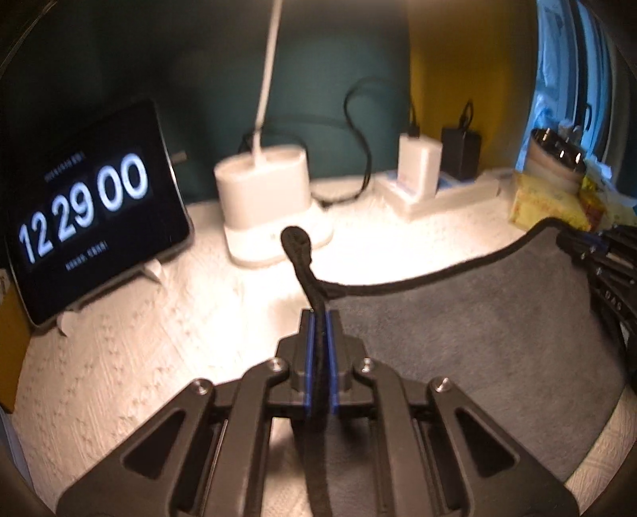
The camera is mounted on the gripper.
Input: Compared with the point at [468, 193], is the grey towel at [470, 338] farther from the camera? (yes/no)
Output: No.
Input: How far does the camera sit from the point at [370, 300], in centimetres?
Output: 16.2 centimetres.
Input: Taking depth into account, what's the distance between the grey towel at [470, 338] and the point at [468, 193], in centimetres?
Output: 20.4 centimetres.
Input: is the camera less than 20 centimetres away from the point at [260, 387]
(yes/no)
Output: Yes.
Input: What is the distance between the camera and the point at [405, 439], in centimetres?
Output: 4.4 centimetres.
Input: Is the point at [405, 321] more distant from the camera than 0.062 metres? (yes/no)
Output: Yes.
